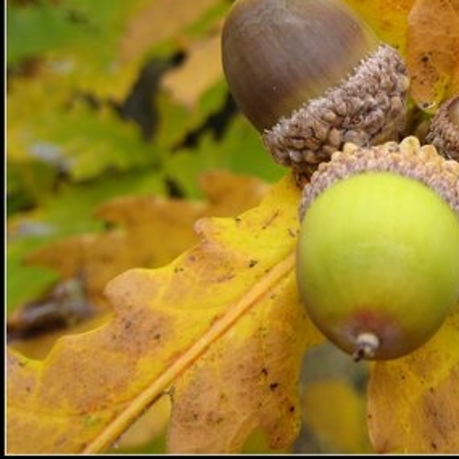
The brown acorn at (311,73) is approximately 1.6 centimeters in width.
In this image, the depth of the brown acorn at (311,73) is roughly 14.8 centimeters.
